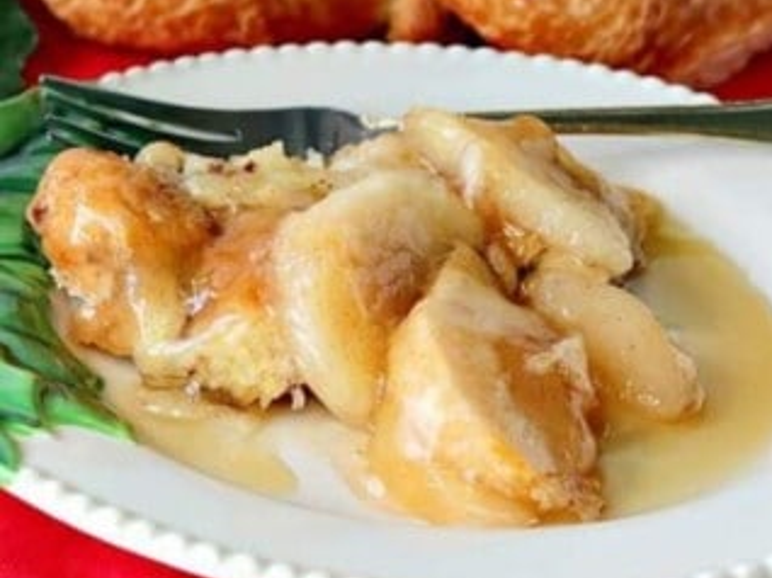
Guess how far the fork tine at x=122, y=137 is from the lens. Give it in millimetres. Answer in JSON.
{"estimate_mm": 635}

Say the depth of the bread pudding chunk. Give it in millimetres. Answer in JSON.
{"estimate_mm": 564}

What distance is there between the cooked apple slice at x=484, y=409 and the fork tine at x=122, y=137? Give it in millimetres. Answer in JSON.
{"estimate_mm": 129}

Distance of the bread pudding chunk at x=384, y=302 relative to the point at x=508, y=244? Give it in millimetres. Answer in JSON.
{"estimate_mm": 39}

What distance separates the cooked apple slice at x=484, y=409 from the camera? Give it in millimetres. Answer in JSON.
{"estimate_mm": 538}

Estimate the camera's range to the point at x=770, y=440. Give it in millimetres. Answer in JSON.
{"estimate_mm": 567}

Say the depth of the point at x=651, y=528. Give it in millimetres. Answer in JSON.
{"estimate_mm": 532}

